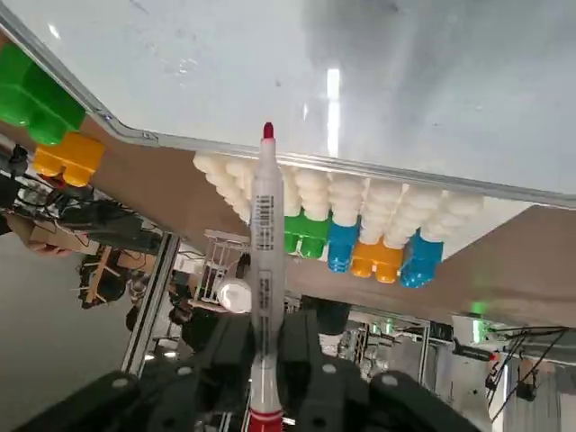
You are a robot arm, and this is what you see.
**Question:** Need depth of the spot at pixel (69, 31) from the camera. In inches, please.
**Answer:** 7.7

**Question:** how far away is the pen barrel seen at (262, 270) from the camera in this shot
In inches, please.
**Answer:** 4.9

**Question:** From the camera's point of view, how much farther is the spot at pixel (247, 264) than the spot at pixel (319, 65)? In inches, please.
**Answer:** 22.5

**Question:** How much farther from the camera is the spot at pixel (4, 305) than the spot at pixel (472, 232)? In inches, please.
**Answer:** 110.8

